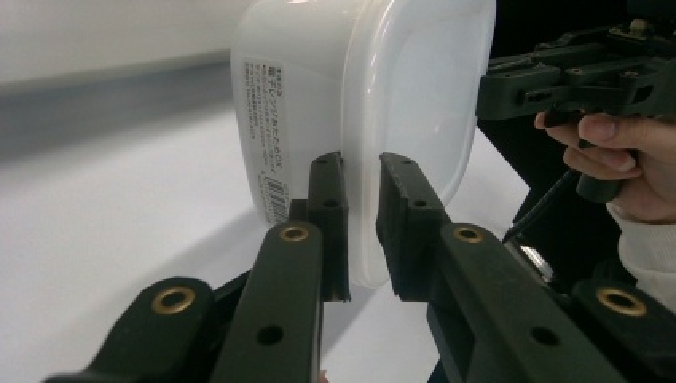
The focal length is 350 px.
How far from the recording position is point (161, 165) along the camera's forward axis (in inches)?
9.20

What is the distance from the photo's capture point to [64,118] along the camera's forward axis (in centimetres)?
21.4

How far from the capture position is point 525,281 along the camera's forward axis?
61 millimetres

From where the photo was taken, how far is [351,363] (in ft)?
0.77

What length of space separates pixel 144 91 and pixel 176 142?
4.7 centimetres

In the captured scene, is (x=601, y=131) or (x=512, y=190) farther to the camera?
(x=512, y=190)

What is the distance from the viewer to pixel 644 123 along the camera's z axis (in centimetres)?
18.5

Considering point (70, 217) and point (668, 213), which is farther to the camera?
point (668, 213)

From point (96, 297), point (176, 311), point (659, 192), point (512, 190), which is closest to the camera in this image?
point (176, 311)

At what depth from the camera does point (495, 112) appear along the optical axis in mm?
182

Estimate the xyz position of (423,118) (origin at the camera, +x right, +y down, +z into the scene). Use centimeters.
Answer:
(4.3, -3.5, 17.0)

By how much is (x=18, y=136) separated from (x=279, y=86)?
16.7 cm

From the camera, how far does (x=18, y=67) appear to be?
0.20 m

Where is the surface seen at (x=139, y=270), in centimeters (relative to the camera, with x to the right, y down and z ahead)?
(-11.2, 4.5, 19.6)

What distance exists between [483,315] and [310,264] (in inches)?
1.23

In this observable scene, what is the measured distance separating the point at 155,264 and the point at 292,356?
7.27 inches

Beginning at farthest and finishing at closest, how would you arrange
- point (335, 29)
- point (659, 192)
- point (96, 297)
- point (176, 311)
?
point (659, 192)
point (96, 297)
point (335, 29)
point (176, 311)

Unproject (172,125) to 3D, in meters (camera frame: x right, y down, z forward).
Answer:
(-0.120, -0.048, 0.253)

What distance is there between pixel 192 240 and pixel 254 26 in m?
0.14

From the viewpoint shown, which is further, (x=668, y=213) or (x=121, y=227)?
(x=668, y=213)

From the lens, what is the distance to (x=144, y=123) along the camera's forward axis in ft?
0.79

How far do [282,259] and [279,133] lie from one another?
98 mm

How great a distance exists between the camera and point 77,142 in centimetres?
21.1
